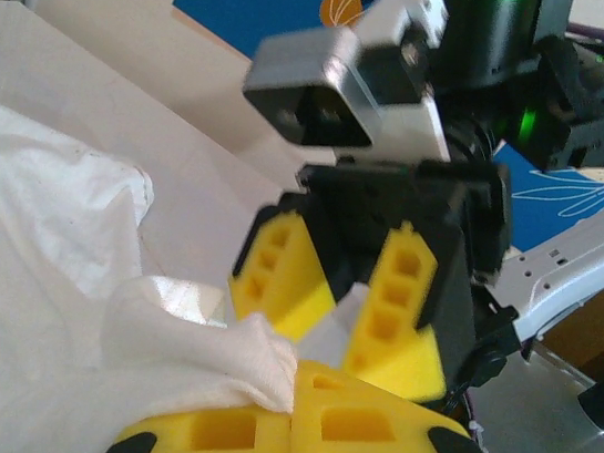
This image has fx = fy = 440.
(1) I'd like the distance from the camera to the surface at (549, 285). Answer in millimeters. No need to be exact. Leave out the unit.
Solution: 391
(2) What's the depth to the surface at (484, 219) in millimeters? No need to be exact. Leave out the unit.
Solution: 177
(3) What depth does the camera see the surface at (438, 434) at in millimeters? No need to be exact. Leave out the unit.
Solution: 63
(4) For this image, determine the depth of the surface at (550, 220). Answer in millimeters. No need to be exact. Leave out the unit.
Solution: 673
